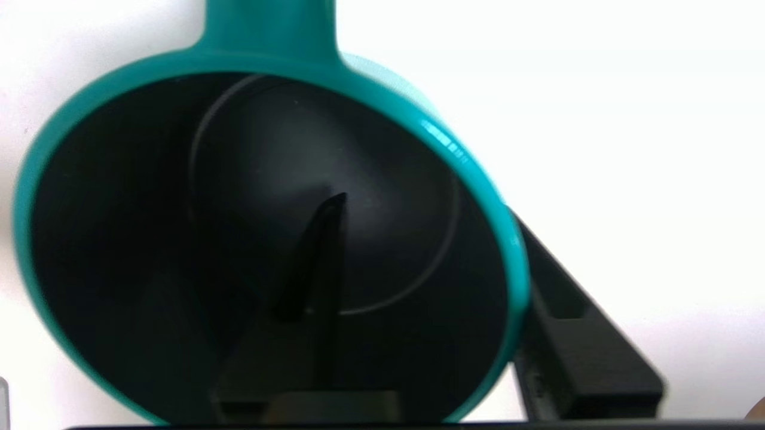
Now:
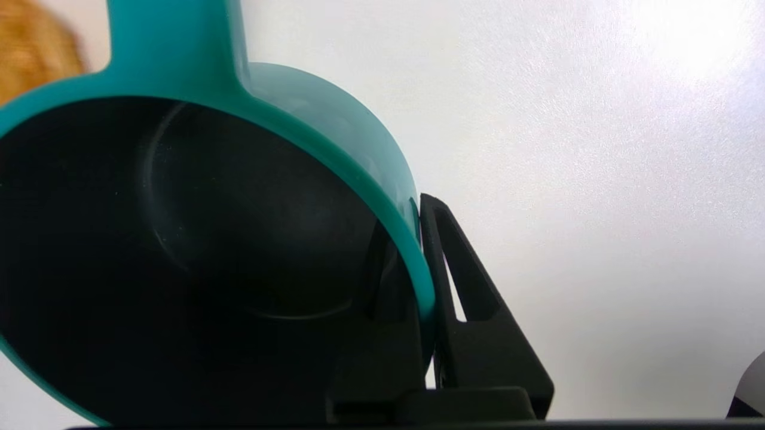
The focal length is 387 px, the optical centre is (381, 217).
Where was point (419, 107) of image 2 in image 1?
hidden
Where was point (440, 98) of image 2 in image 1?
hidden
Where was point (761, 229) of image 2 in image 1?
out of view
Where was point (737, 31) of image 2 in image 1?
out of view
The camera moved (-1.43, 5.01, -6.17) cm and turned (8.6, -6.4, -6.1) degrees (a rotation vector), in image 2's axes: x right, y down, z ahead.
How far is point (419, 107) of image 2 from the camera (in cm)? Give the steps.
Same point in image 1: hidden, so can't triangulate
Estimated depth ≈ 20.0 cm
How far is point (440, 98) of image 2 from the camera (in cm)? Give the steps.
Same point in image 1: hidden, so can't triangulate
Estimated depth ≈ 19.7 cm
